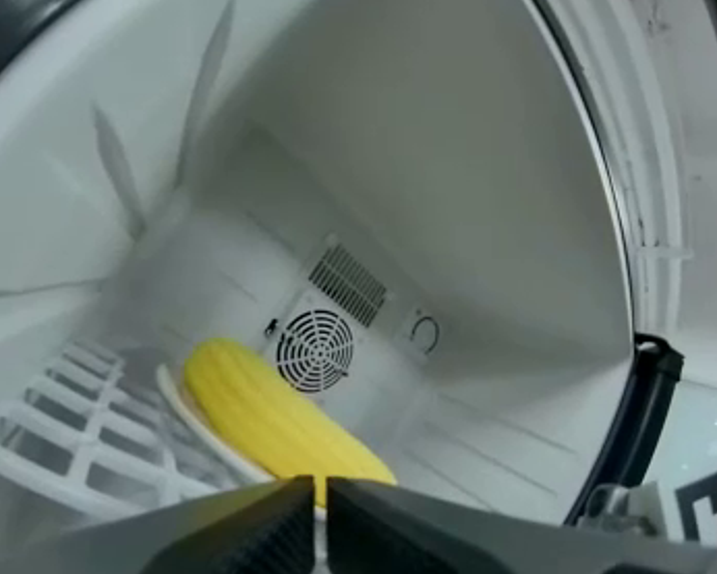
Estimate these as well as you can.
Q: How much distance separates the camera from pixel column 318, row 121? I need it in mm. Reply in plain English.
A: Pixel column 318, row 121 has a depth from the camera of 219 mm.
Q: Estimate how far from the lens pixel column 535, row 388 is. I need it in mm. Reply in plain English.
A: The picture puts pixel column 535, row 388 at a depth of 298 mm.
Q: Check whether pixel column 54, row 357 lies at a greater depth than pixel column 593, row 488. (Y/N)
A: N
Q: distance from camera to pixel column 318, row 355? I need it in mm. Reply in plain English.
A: The scene depth at pixel column 318, row 355 is 290 mm.
